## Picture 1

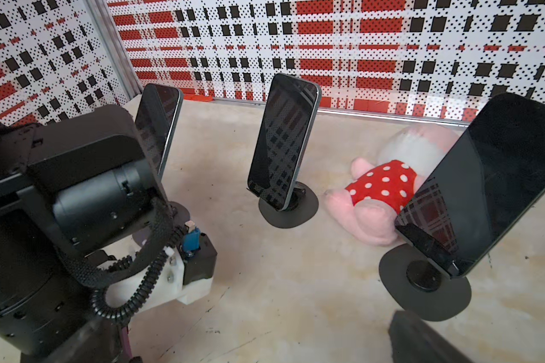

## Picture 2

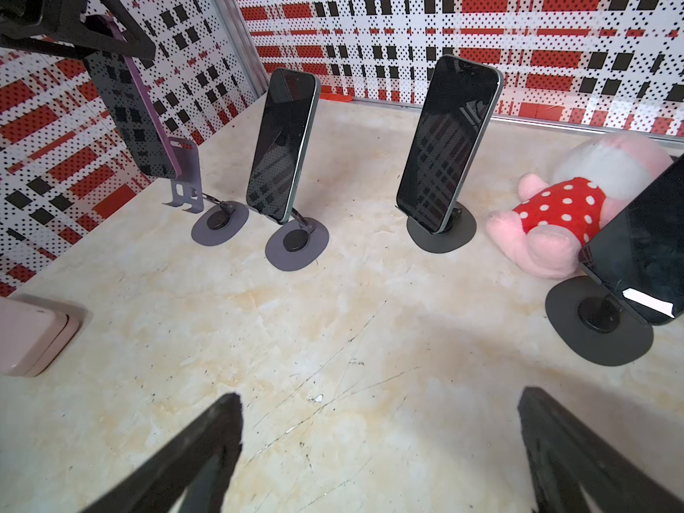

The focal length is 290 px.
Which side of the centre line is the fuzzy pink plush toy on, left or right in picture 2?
right
